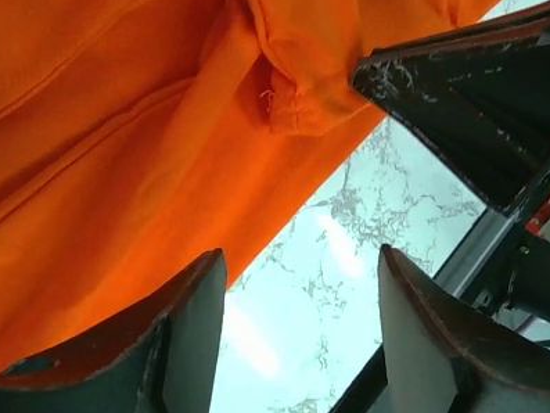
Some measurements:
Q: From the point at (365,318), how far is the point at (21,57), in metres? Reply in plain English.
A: From the point at (365,318) to the point at (21,57) it is 0.237 m.
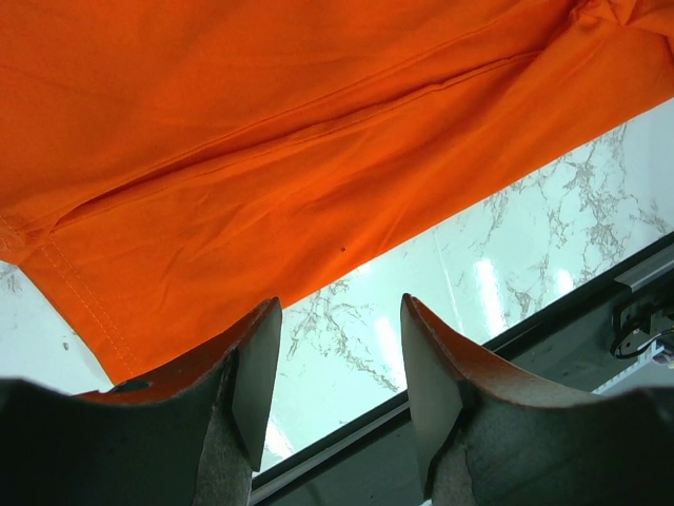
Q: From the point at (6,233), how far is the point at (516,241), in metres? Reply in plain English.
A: From the point at (6,233) to the point at (516,241) it is 0.346 m.
